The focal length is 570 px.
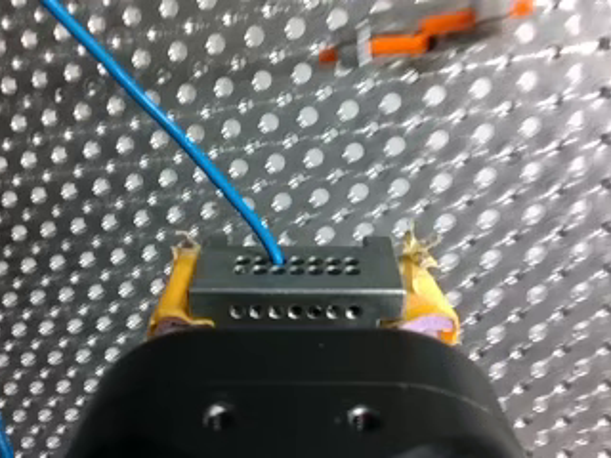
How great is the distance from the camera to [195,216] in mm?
310

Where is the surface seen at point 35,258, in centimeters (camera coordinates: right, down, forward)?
(-16.0, 1.8, 33.7)

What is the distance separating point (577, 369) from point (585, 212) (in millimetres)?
82

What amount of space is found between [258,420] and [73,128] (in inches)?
10.98

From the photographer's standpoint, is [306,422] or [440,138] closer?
[306,422]

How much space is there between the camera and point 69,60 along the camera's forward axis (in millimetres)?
299

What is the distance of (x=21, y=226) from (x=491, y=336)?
27.0cm

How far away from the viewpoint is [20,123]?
31.6cm

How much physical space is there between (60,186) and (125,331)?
3.64 inches

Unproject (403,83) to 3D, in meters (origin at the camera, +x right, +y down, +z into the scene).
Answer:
(0.046, -0.068, 0.269)

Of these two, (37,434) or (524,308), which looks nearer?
(524,308)

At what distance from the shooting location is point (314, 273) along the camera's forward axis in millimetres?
122

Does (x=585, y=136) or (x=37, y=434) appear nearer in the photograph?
(x=585, y=136)

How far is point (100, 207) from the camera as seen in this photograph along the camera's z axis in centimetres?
32.0

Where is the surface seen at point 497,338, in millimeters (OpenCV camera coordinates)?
(98, 56, 295)

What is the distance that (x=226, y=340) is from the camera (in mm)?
85

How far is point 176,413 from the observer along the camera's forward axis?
74 millimetres

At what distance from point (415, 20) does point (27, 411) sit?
0.334 metres

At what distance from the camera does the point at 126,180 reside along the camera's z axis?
0.312 meters

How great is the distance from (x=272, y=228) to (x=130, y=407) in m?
0.229

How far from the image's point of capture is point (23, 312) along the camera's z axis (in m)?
0.350

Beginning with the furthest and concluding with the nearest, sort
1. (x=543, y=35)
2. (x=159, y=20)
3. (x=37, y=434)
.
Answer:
(x=37, y=434), (x=159, y=20), (x=543, y=35)

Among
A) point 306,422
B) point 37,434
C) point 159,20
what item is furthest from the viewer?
point 37,434
